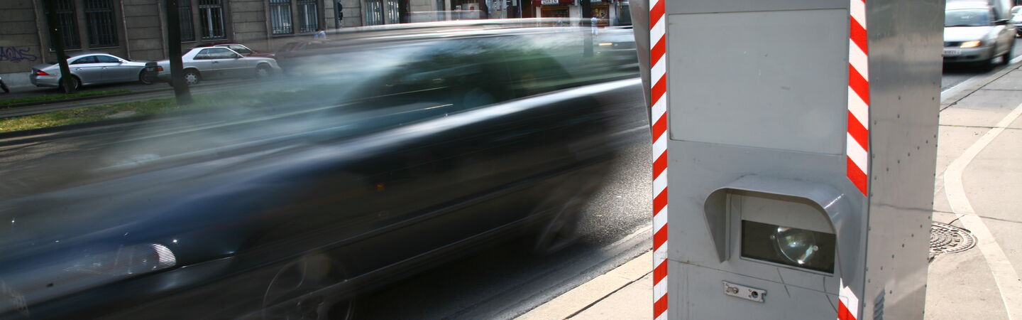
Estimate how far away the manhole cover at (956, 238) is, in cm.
480.1
